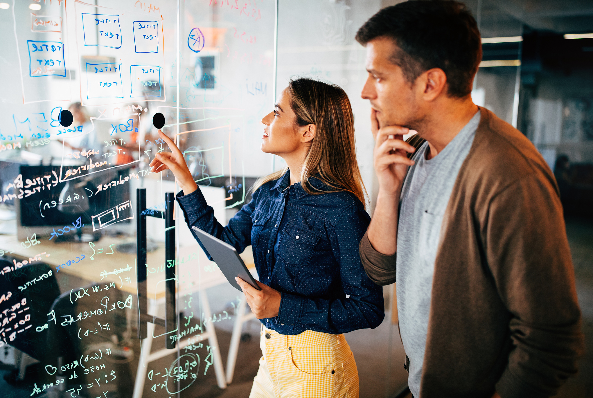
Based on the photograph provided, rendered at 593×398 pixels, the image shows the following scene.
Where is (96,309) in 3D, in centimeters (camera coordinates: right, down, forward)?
(-63, 35, 132)

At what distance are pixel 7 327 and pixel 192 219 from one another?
1.91 feet

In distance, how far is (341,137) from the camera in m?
1.39

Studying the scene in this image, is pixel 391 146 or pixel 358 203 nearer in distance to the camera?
pixel 391 146

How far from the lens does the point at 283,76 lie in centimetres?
205

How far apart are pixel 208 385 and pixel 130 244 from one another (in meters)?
0.77

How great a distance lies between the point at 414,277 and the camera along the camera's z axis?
1033 millimetres

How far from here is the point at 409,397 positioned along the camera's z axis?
277cm

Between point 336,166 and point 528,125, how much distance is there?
16.4 ft

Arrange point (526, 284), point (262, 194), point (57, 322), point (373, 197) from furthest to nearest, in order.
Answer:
1. point (373, 197)
2. point (262, 194)
3. point (57, 322)
4. point (526, 284)

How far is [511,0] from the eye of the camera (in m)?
4.12

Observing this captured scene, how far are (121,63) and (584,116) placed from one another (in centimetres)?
553

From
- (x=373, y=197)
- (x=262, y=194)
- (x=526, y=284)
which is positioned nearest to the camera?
(x=526, y=284)

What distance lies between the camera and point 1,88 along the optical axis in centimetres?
106

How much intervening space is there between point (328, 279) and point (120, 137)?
0.79 m

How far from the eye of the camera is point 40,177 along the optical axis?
3.75 feet

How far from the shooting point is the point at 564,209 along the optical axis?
5.28m

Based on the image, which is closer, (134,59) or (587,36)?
(134,59)

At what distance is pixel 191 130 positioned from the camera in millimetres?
1605

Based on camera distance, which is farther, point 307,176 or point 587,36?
point 587,36

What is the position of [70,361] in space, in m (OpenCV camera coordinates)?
(-0.67, 0.48, 1.25)

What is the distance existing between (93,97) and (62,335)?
0.70 metres

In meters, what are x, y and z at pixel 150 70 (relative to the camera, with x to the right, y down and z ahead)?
(-0.49, -0.43, 1.40)
